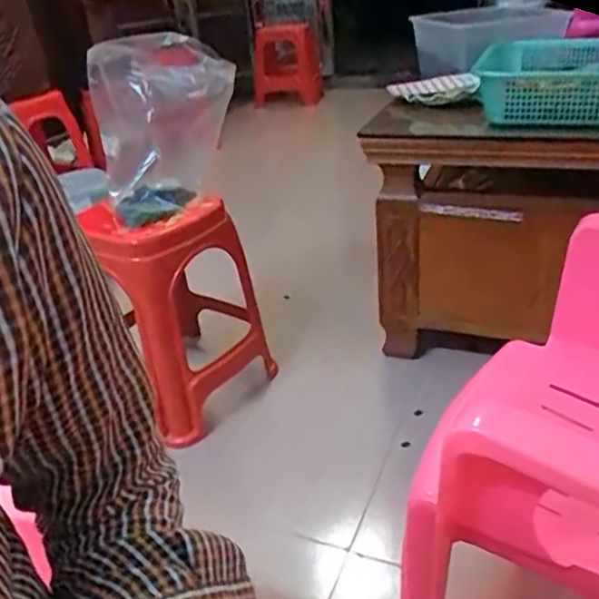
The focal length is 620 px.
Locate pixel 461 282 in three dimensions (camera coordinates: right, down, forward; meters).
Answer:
(0.320, -0.033, 1.225)

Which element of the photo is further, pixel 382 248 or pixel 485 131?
pixel 382 248

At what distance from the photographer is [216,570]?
0.351 meters

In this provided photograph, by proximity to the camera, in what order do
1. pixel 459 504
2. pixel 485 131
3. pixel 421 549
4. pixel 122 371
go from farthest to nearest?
1. pixel 485 131
2. pixel 421 549
3. pixel 459 504
4. pixel 122 371

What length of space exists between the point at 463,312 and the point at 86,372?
1.058 m

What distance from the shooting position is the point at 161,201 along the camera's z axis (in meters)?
1.129

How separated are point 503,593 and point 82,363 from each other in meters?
0.856

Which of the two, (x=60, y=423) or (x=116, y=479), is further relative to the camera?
(x=116, y=479)

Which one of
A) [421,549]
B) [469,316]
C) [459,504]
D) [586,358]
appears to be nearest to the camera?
[459,504]

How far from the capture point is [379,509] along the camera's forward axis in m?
1.446

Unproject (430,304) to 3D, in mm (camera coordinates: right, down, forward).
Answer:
(276, 11, 1307)

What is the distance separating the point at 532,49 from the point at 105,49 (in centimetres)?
72.3

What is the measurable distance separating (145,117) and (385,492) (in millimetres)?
966

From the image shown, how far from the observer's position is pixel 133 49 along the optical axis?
1.093 metres

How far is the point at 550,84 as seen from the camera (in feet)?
2.902

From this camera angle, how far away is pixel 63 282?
0.269 metres

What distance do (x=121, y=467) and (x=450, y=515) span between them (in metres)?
0.387

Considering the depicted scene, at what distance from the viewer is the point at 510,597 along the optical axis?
92.2 cm

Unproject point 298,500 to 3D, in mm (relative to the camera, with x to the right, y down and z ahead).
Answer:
(-3, 517, 1597)

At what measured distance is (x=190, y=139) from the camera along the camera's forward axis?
51.05 inches

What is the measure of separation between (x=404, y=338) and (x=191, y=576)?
1.125 meters

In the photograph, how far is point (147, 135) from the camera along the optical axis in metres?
1.129

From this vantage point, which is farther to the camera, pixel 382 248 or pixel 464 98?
pixel 382 248
